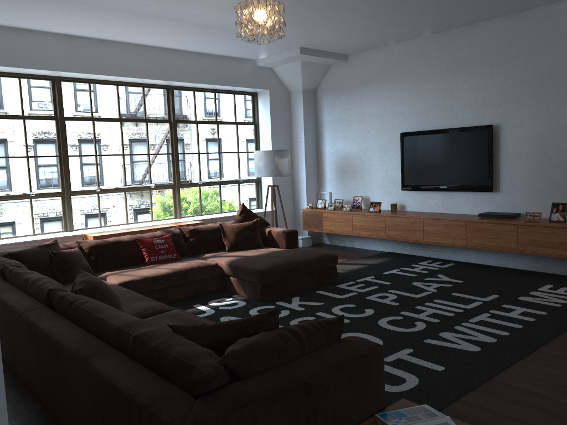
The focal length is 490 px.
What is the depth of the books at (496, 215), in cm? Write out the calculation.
Edge pixels: (478, 214), (520, 216)
True size ~ 50.5 cm
Size in the image = sqrt((520 - 478)**2 + (216 - 214)**2) = 42 px
Depth = focal length * true size / size in the image = 490 * 50.5 / 42 = 589.2 cm
